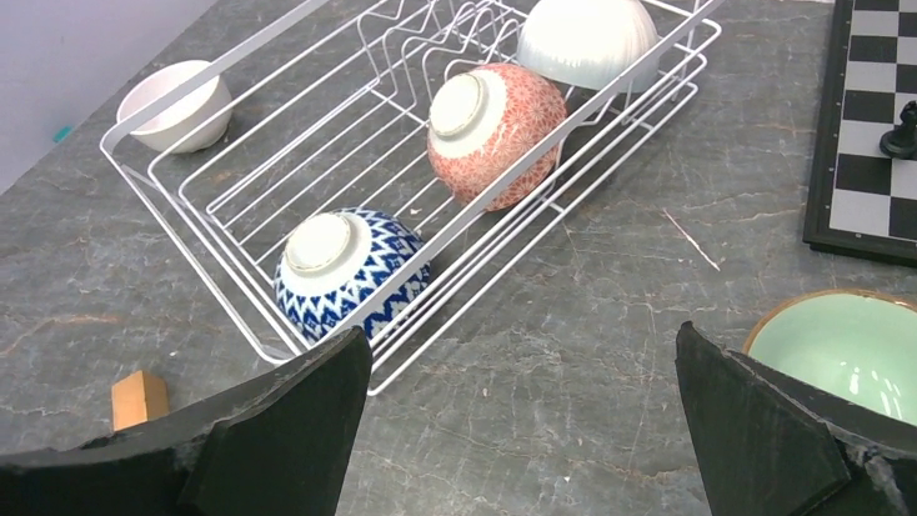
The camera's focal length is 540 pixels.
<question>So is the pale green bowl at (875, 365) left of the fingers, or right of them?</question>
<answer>right</answer>
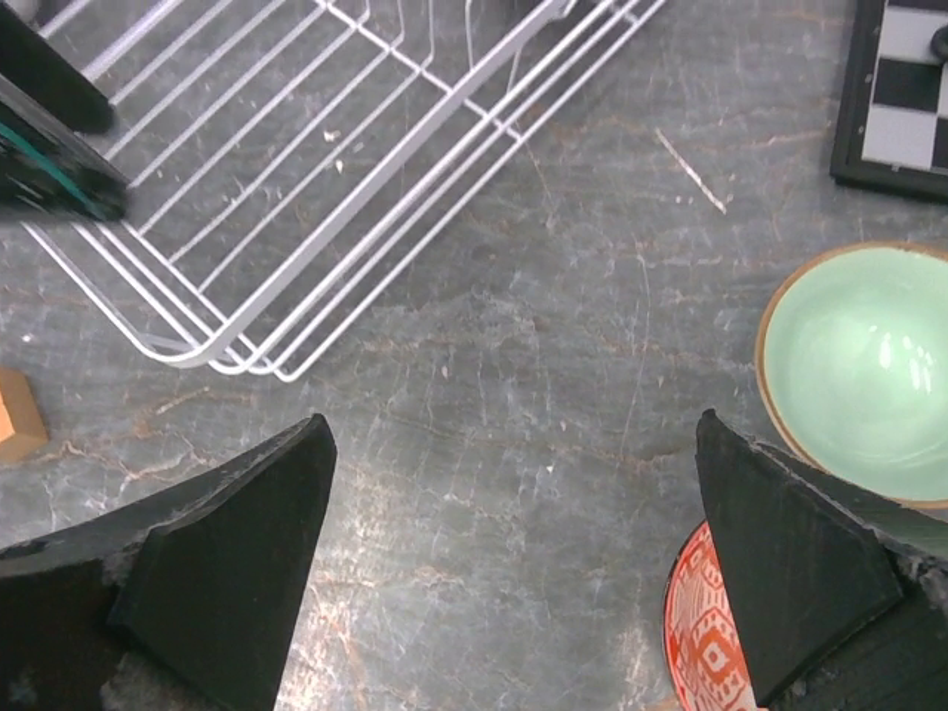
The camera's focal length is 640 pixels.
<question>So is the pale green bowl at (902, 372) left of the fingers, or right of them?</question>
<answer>right</answer>
